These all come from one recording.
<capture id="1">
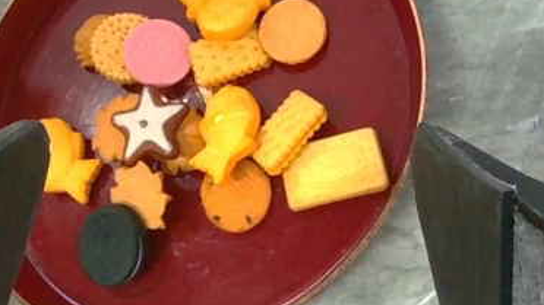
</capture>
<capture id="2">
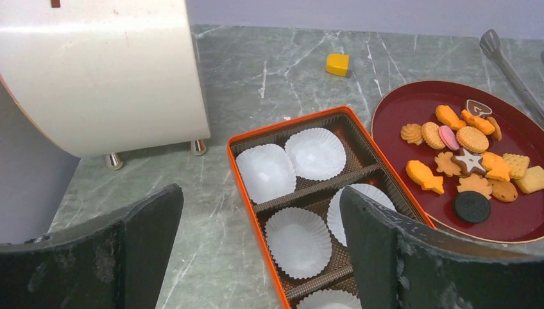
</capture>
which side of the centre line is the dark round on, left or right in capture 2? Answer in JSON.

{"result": "right"}

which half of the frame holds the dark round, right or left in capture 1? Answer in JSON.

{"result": "left"}

